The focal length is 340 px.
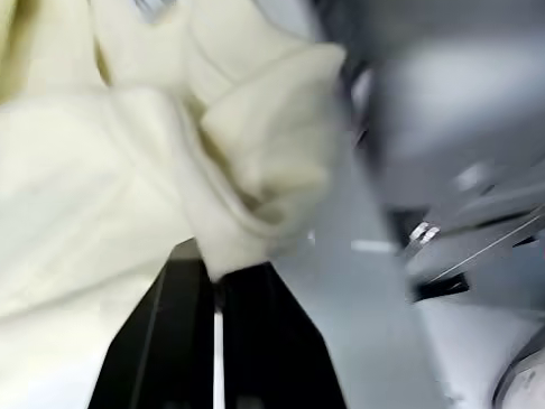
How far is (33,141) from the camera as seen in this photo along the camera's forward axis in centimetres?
13.4

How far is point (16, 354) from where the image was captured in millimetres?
121

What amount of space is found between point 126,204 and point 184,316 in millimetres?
71

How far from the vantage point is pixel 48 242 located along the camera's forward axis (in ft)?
0.408

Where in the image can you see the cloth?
[221,210]

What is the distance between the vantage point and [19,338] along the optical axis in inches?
4.82

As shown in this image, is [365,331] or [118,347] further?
[365,331]

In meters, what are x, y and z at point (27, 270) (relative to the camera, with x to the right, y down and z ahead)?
(-0.097, 0.026, 0.126)

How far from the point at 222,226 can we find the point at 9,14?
16.4cm

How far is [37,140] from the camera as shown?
0.134m

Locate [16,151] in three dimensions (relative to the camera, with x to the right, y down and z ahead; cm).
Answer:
(-10.8, -2.2, 13.6)

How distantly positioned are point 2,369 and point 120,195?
0.086m

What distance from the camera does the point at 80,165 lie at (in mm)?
128

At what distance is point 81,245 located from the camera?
124mm

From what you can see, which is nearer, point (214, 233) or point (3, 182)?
point (214, 233)

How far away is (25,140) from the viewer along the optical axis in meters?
0.135

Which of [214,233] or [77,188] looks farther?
[77,188]
